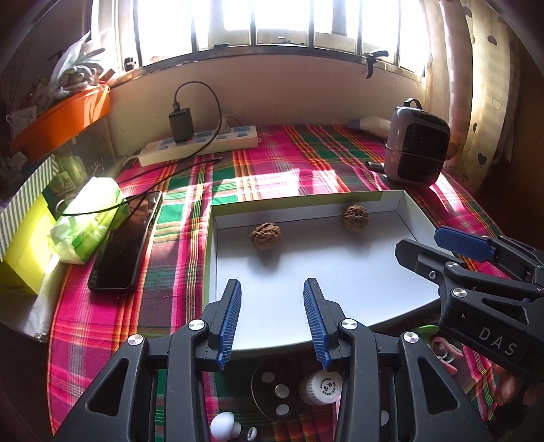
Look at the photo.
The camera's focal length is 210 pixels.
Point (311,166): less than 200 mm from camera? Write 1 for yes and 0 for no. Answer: 0
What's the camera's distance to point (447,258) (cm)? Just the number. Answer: 8.4
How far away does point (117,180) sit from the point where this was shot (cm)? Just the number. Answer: 34.0
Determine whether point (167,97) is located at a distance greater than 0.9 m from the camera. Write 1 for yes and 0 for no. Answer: 0
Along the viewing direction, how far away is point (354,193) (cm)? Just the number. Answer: 22.2
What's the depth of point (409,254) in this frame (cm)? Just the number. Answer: 11.2
